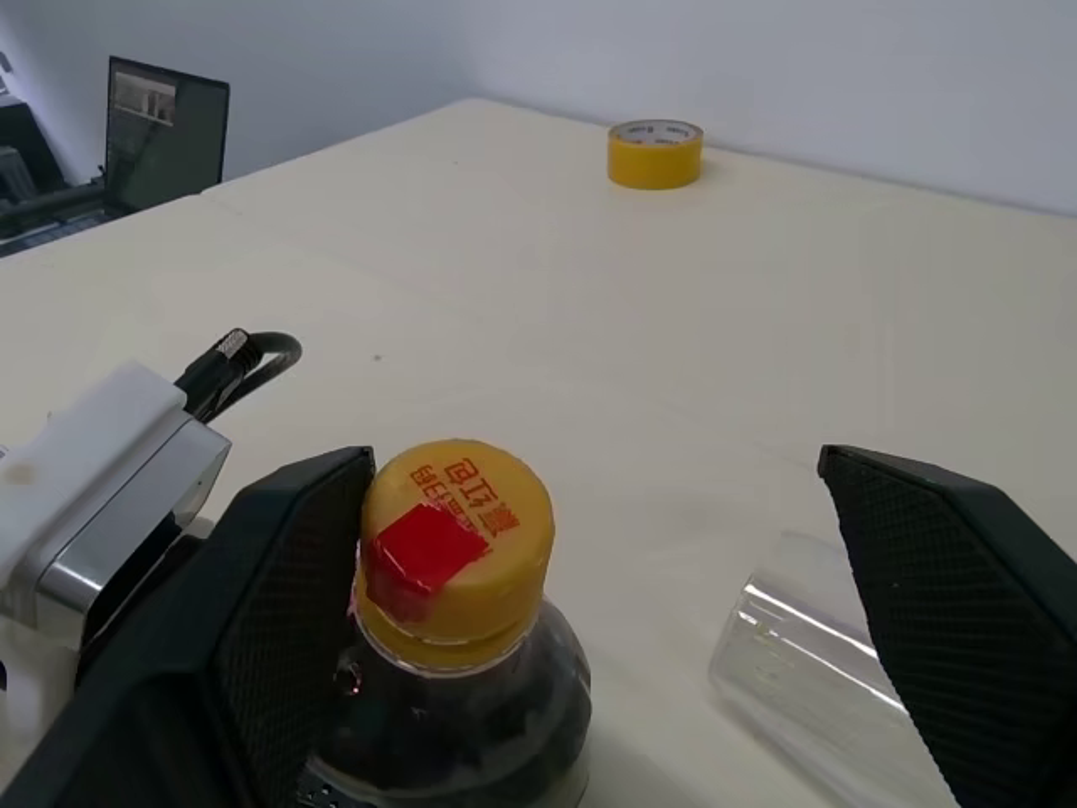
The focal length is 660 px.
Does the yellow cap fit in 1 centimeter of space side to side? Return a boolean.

false

